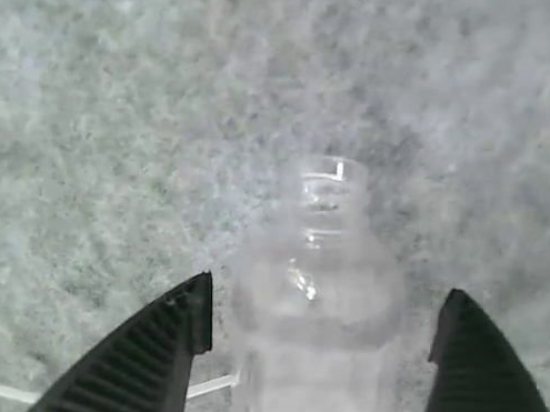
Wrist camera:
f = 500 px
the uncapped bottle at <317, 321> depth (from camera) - 6 inches
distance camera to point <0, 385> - 7 inches
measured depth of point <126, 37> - 5 inches
